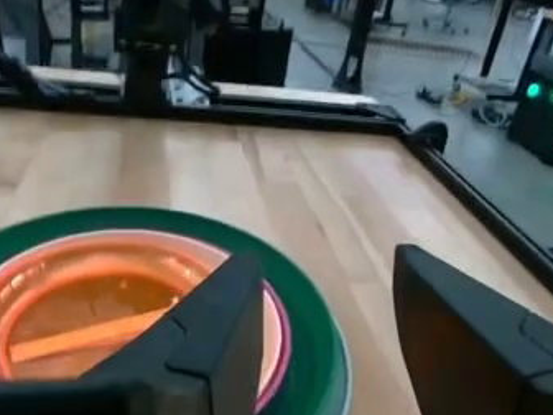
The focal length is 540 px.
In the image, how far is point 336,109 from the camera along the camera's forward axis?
81.5cm

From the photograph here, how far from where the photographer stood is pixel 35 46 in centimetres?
203.1

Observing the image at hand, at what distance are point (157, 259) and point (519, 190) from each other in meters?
2.858

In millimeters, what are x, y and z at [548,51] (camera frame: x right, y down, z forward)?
(1883, -1077, 3649)

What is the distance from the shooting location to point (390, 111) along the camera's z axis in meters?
0.836

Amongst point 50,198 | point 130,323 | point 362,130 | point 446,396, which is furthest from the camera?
point 362,130

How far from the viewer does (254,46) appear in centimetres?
278.0

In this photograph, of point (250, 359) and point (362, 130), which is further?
point (362, 130)

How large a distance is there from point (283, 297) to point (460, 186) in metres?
0.354

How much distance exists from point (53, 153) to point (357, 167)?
0.358m

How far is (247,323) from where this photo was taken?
0.267 ft

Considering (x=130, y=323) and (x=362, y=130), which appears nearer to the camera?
(x=130, y=323)

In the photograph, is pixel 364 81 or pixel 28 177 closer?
pixel 28 177

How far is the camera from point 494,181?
9.626 ft

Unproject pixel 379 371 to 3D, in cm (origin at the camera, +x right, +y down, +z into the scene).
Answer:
(7.0, 11.1, 36.6)

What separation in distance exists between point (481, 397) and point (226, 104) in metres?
0.716

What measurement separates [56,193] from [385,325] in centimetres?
32.3

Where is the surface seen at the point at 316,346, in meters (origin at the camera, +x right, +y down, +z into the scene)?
(0.024, 0.083, 0.323)

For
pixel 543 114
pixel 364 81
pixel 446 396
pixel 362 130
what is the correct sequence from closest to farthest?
1. pixel 446 396
2. pixel 362 130
3. pixel 543 114
4. pixel 364 81

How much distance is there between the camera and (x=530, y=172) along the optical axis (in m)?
3.159

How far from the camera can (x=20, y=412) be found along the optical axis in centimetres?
3.5

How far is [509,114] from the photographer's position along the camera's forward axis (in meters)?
3.885

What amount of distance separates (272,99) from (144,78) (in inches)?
8.09
